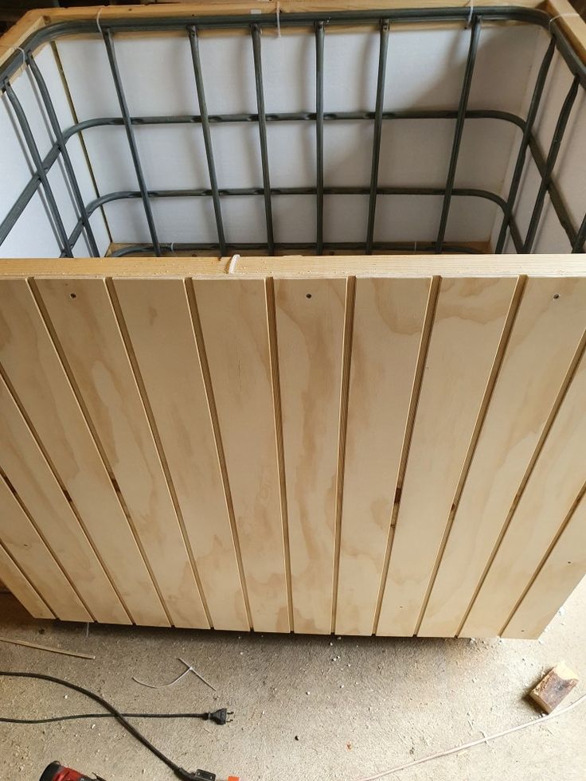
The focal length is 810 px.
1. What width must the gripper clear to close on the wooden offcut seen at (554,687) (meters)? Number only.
0.067
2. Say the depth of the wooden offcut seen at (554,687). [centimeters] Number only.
183.9
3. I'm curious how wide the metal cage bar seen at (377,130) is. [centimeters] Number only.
1.6
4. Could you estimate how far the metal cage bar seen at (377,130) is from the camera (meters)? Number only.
2.001
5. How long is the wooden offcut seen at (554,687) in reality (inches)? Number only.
4.3
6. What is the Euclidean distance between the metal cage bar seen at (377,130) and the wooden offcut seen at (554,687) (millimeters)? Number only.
1381
